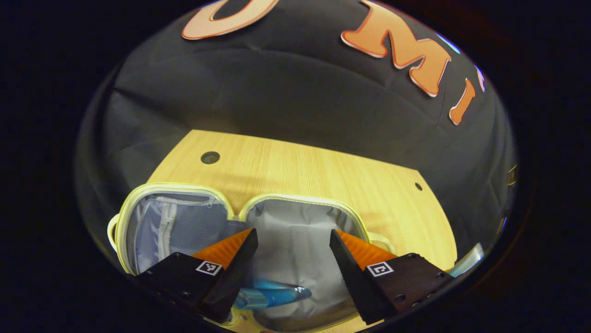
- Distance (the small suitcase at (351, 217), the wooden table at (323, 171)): 235 millimetres.
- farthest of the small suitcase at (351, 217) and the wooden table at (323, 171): The wooden table.
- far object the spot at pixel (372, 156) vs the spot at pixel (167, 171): The spot at pixel (372, 156).
